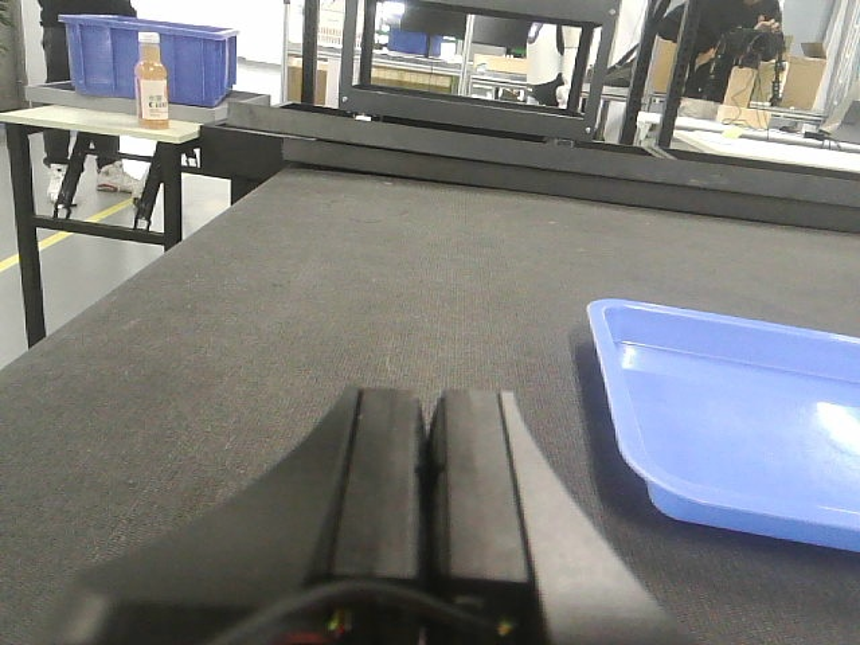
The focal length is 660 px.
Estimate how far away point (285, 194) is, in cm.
89.2
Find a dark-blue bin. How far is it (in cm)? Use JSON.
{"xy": [202, 62], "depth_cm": 145.3}
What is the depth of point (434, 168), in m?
1.017
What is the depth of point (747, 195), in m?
1.003
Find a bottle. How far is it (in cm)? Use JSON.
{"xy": [153, 88], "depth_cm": 131.9}
